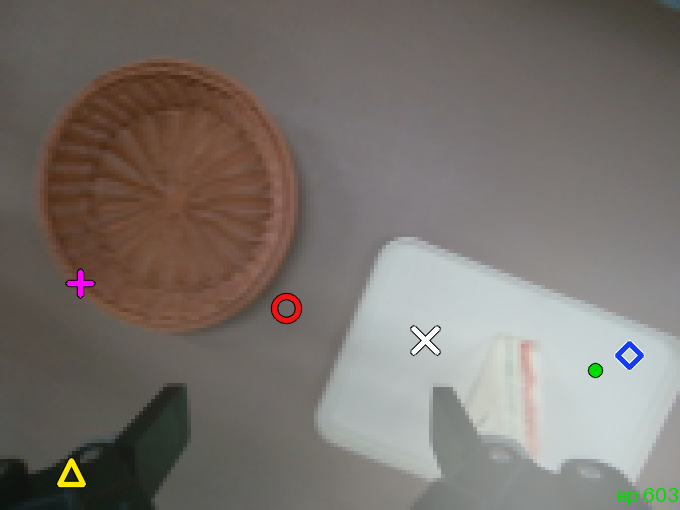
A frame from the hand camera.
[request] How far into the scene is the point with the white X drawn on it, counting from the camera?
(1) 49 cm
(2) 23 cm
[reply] (1)
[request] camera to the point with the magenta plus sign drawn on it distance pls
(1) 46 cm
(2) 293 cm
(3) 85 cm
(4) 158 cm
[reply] (1)
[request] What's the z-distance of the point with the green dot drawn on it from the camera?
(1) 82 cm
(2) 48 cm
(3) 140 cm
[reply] (2)
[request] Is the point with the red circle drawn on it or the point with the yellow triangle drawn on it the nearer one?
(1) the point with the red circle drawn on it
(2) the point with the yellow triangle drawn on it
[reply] (2)
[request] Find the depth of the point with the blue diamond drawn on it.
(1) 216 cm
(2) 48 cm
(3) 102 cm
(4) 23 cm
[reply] (2)
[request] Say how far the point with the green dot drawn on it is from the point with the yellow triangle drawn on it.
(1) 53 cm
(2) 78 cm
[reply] (1)
